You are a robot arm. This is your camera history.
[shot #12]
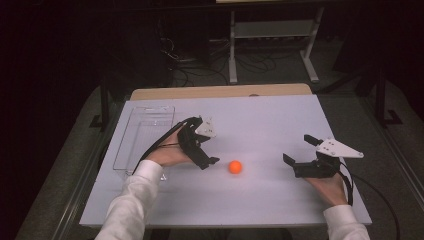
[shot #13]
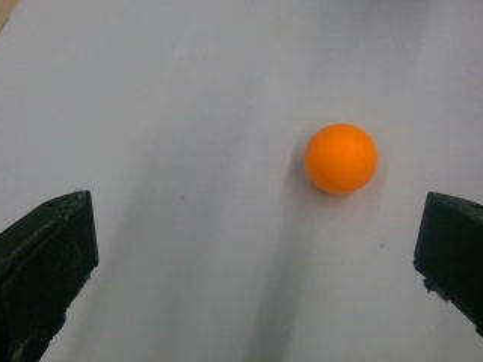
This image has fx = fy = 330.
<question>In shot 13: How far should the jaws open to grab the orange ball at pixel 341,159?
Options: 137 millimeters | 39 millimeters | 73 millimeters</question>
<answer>39 millimeters</answer>
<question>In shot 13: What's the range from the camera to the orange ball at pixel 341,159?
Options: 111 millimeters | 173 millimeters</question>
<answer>173 millimeters</answer>
